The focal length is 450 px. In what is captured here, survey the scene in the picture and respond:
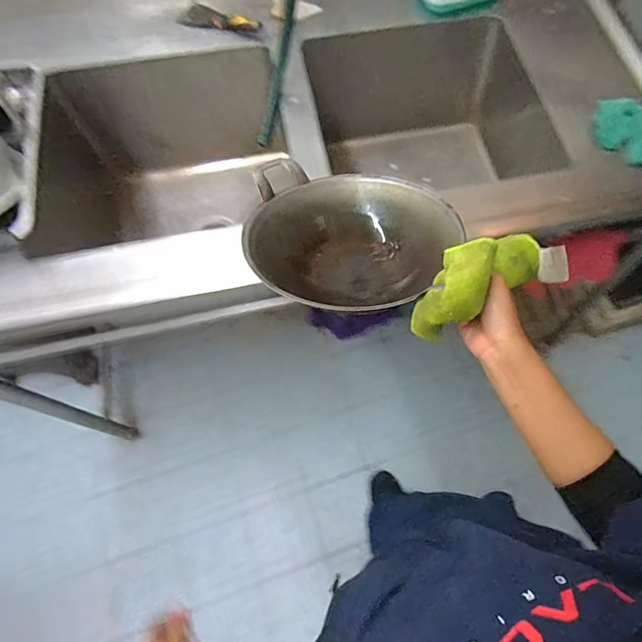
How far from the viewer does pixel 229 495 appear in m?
1.496

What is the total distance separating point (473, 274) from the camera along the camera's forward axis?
40.5cm

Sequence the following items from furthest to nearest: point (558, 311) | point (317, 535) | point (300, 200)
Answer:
point (558, 311)
point (317, 535)
point (300, 200)

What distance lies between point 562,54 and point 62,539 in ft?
6.498

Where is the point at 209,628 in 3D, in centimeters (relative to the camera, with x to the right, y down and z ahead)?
(-30.2, 88.0, 129.9)

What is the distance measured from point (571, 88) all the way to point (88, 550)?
1922 mm

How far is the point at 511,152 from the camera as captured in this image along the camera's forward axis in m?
1.183

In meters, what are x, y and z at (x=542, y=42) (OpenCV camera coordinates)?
(0.589, -0.728, 1.124)

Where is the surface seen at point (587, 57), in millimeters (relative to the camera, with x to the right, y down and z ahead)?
(662, -650, 1037)

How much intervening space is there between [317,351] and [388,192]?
0.897 m

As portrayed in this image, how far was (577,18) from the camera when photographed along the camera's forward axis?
1017 mm

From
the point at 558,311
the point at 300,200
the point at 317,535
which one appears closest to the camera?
the point at 300,200

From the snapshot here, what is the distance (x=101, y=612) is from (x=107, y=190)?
1.201 meters

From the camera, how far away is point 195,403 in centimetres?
155.3

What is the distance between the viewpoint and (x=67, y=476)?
60.29 inches

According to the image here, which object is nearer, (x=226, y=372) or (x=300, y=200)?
(x=300, y=200)

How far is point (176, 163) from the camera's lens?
1.171m

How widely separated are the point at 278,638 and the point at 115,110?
4.524ft

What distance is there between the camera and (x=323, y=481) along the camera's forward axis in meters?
1.431

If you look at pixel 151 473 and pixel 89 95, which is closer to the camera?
pixel 89 95

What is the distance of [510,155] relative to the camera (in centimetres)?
118.7

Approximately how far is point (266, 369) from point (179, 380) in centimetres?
27.7
